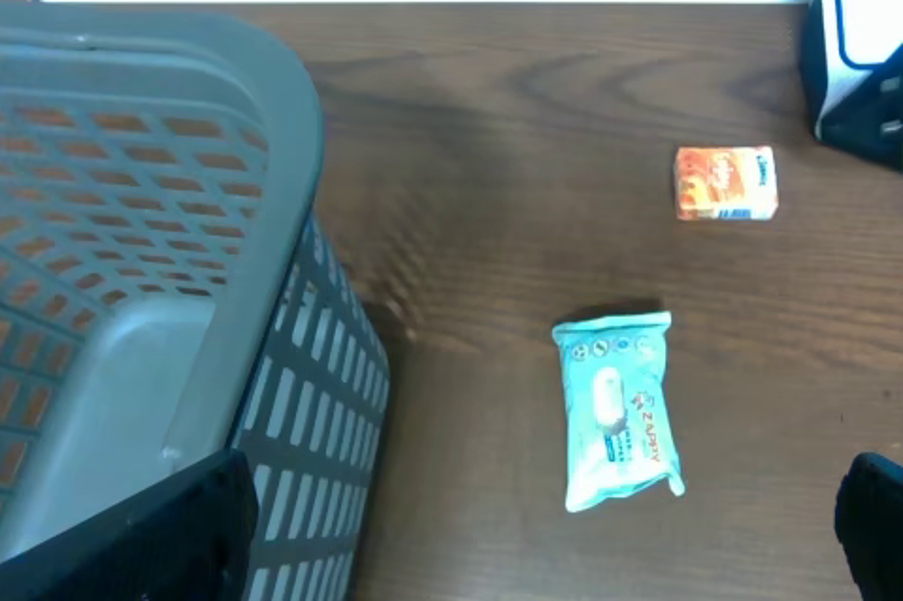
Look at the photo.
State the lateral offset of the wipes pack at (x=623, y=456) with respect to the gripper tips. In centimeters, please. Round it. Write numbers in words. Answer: Right five centimetres.
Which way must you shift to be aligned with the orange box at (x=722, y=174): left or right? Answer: Right.
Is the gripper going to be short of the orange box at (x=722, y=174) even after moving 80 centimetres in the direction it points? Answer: Nope.
